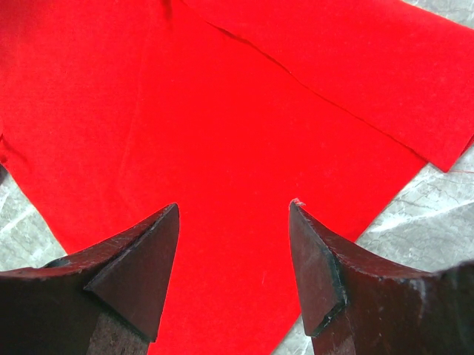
Work out how far left or right the red cloth near <138, 110> is from the claw.
(1) 0.103 metres to the left (2) 0.103 metres to the right
1
How far off is the red cloth near <138, 110> from whoever took this picture?
(1) 0.299 metres (2) 0.147 metres (3) 0.104 metres (4) 0.210 metres
1
